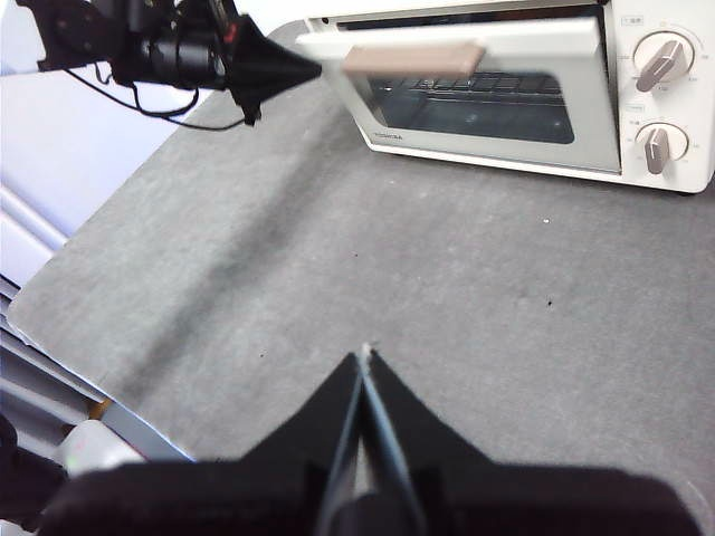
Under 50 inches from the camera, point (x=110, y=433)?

yep

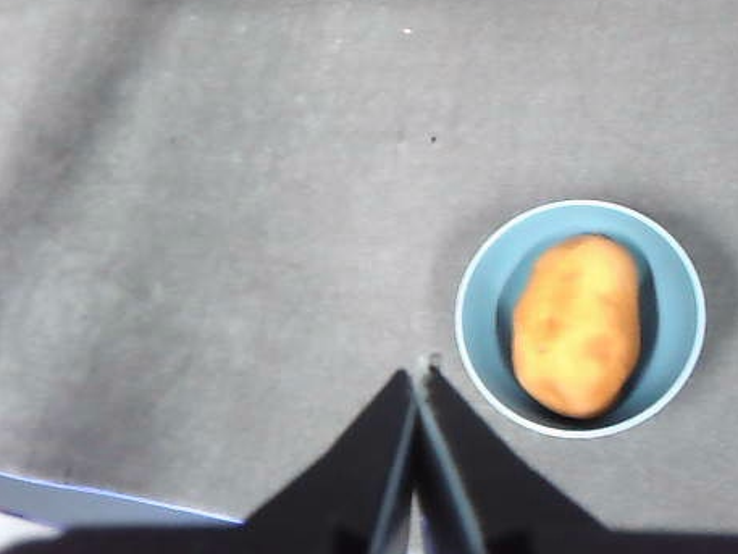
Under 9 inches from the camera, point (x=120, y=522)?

nope

